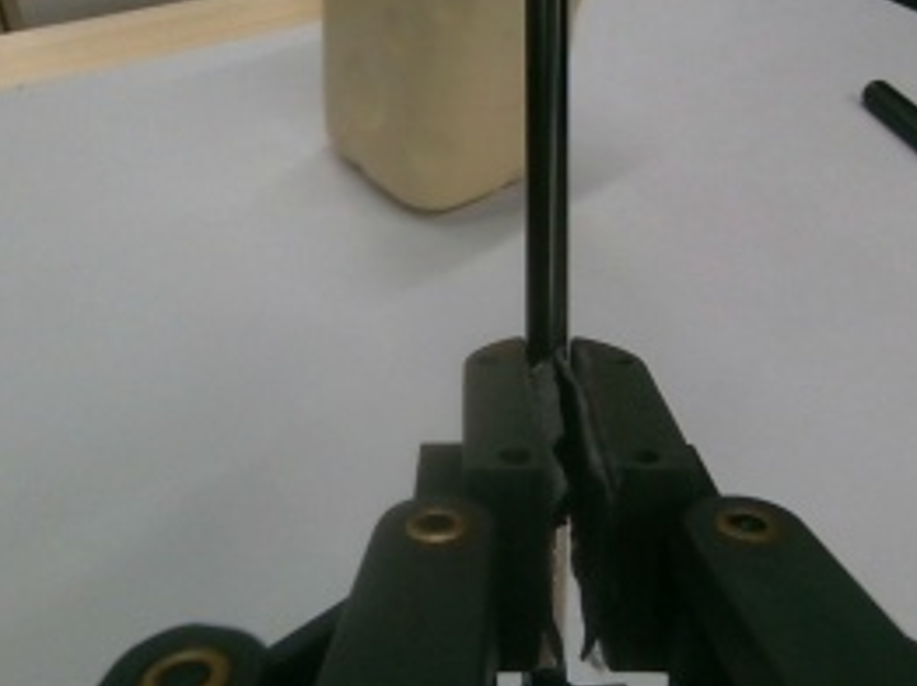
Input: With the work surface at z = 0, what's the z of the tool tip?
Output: 11.0 centimetres.
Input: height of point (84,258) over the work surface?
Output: 0.0 centimetres.
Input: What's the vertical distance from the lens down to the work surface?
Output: 19.4 centimetres.
